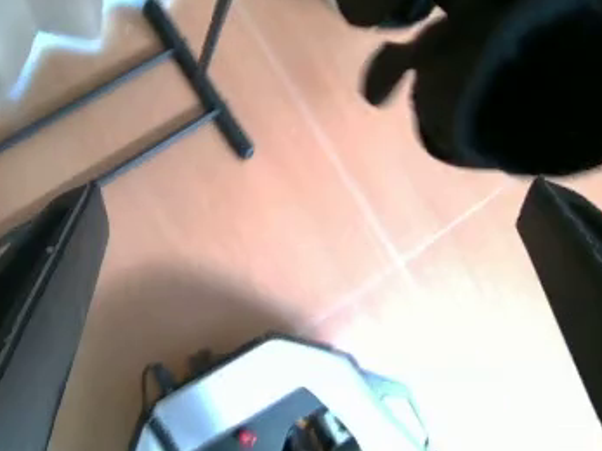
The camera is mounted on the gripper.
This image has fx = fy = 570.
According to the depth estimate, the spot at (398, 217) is four feet from the camera.
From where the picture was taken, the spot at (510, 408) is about five feet away.
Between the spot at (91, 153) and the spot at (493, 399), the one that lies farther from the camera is the spot at (493, 399).
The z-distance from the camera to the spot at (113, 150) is four feet.
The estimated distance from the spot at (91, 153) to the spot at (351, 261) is two feet.
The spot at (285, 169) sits four feet from the camera.
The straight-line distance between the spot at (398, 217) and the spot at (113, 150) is two feet.
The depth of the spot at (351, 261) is four feet.
